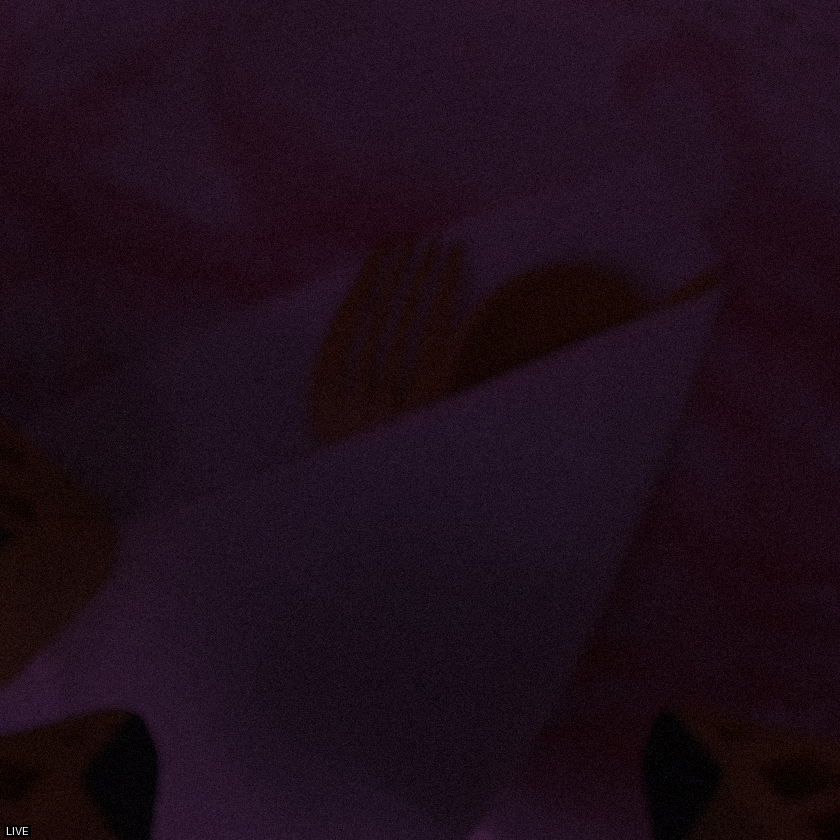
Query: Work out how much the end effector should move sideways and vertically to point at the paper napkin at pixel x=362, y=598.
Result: left: 10 mm, up: 1 mm
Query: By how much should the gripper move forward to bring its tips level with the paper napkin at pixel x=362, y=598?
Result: about 37 mm
